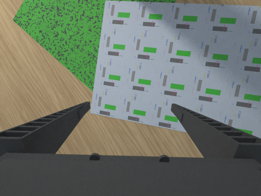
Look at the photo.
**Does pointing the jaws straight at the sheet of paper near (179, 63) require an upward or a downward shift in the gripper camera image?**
Up

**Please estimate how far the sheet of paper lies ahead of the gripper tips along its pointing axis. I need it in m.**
0.054m

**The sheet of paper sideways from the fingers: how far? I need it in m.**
Right by 0.082m

